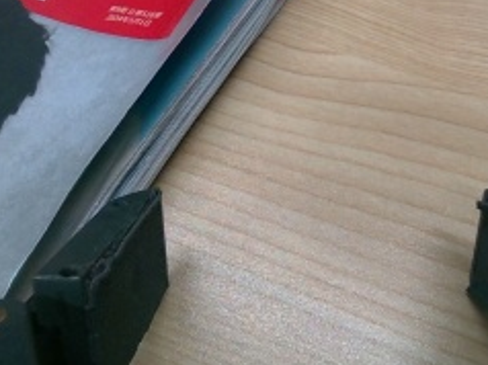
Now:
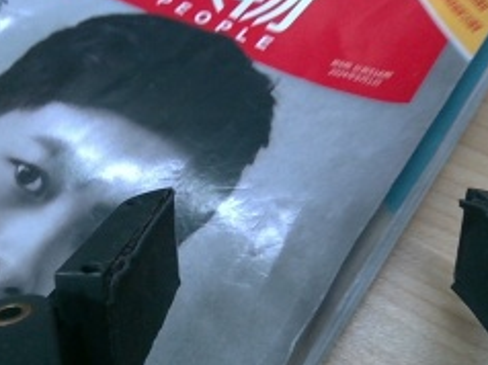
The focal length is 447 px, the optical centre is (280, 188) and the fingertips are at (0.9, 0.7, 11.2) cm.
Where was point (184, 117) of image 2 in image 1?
out of view
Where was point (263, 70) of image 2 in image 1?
[40, 21]
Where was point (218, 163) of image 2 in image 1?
out of view
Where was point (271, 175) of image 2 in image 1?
[33, 122]
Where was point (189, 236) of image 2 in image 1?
out of view
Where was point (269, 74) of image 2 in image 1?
[46, 24]
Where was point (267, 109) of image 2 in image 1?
[39, 58]
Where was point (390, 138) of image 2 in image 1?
[146, 72]
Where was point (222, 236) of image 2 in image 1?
out of view
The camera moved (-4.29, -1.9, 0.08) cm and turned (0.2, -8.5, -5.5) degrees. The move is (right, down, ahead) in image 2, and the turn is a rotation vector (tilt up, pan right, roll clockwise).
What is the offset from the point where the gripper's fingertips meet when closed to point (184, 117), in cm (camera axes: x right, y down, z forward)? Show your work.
Match in image 1: out of view, so can't triangulate
Estimated depth ≈ 14.0 cm
Right of the camera = (x - centre x) * depth / focal length = (184 - 280) * 14.0 / 447 = -3.0 cm
Down from the camera = (y - centre y) * depth / focal length = (117 - 188) * 14.0 / 447 = -2.2 cm
Offset = (right, down, depth) - fingertips = (-3.0, -2.2, 14.0) - (0.9, 0.7, 11.2) = (-3.9, -2.9, 2.8) cm
Between the fingers? no
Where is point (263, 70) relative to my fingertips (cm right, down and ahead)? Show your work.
Match in image 1: (40, 21)
Lens distortion: small
With the camera's turn undone = (40, 21) rotated by (-0.2, 8.5, 5.5) degrees = (135, 15)
Disparity in x = 135 - 263 = -128 px
Pixels from centre = 135 - 280 = -145 px
Depth = (focal length * move right - pixels from centre * move ahead) / disparity = (447 * (-4.29) - (-145) * 0.08) / (-128) = (-1917.63 - (-11.6)) / (-128) = -1906.03 / (-128) = 14.9 cm
Right of the camera = (x - centre x) * depth / focal length = (263 - 280) * 14.9 / 447 = -0.6 cm
Down from the camera = (y - centre y) * depth / focal length = (70 - 188) * 14.9 / 447 = -3.9 cm
Offset = (right, down, depth) - fingertips = (-0.6, -3.9, 14.9) - (0.9, 0.7, 11.2) = (-1.5, -4.6, 3.7) cm
Between the fingers? no
